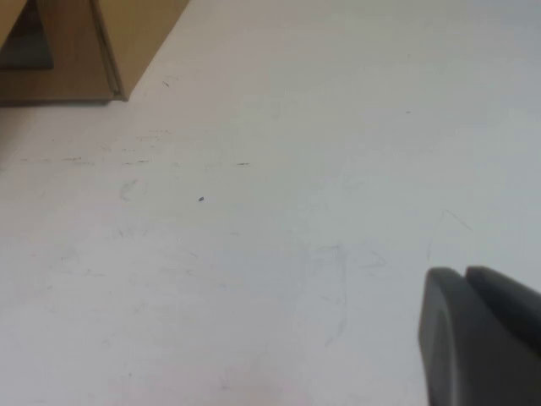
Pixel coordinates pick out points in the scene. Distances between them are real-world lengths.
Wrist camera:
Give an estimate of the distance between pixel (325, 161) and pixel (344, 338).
0.157 meters
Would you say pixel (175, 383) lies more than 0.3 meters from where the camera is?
No
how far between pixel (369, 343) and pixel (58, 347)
0.163 meters
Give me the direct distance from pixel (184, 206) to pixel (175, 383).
0.136 meters
